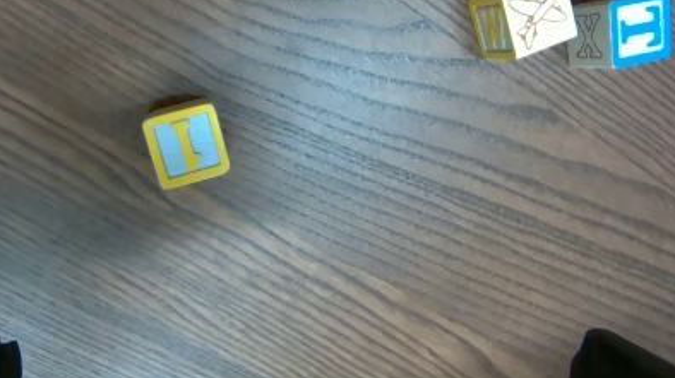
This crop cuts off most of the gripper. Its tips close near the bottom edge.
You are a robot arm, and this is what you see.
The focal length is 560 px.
The lateral shift required before the jaws line up with the yellow-faced cube near (182,134) is 0.037 m to the left.
The range from the camera to the yellow-faced cube near (182,134) is 0.224 m.
